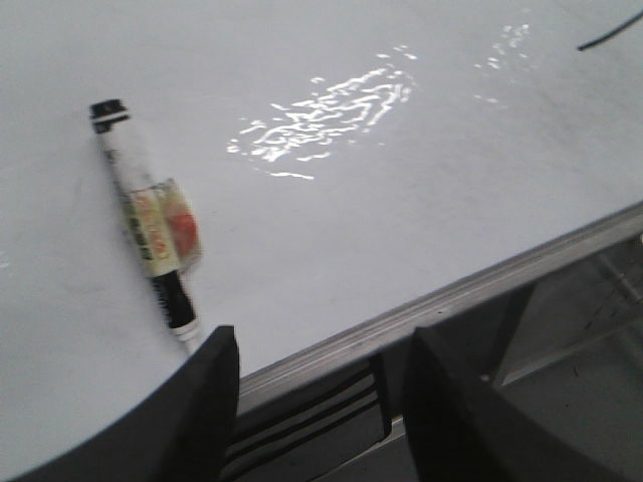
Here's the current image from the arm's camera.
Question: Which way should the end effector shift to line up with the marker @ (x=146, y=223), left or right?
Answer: left

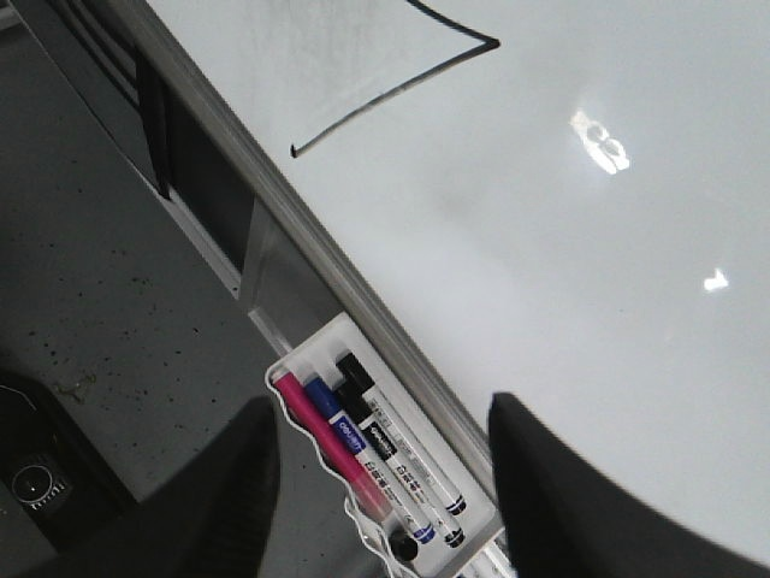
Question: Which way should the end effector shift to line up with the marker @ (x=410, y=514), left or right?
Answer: right

